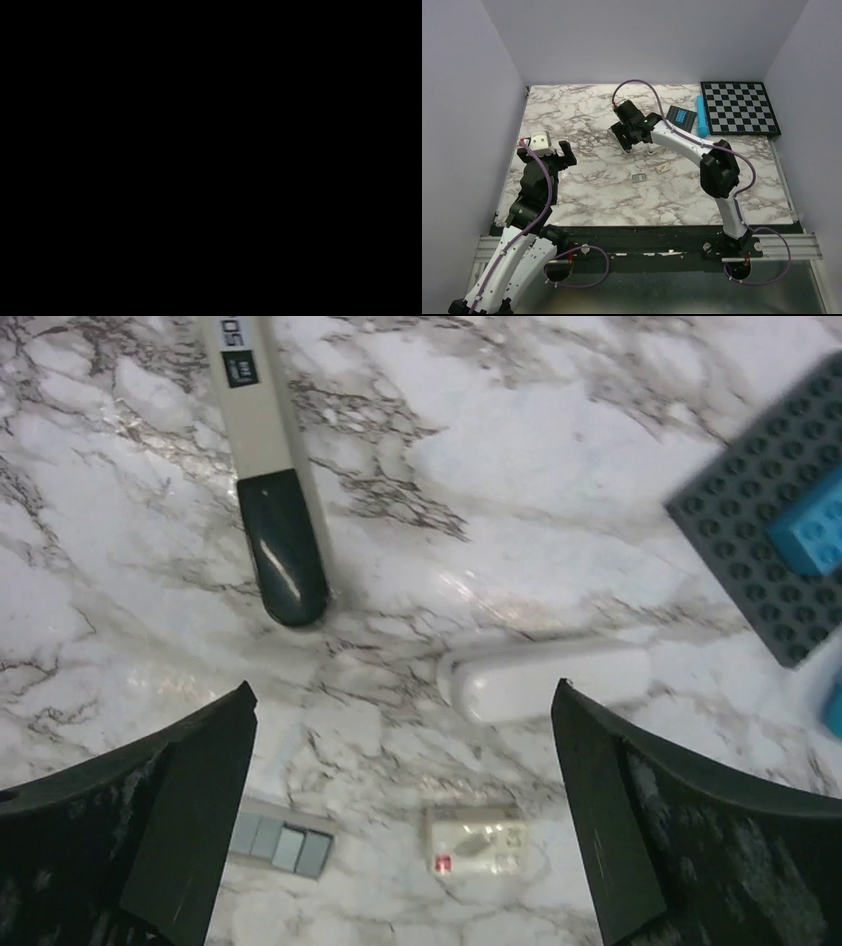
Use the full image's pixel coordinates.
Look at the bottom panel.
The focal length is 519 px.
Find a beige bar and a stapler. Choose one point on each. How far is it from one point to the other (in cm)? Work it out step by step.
Beige bar: at (261, 423), depth ≈ 20.9 cm
Stapler: at (265, 448), depth ≈ 20.8 cm
Gap in the image plane ≈ 1.1 cm
Depth gap = 20.9 - 20.8 = 0.1 cm
Distance = √(gap in the image plane² + depth gap²) = √(1.1² + 0.1²) = 1.1 cm
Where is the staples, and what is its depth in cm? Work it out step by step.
Pixel: (279, 845)
Edge pixels: (274, 869), (291, 811)
Apparent size = √((291 - 274)² + (869 - 811)²) = 60 px
Real size ≈ 3.1 cm
Distance = focal length · real size / apparent size = 519 · 3.1 / 60 = 26.8 cm
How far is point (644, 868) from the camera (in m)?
0.089
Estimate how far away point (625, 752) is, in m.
0.097
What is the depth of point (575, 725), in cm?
12.8
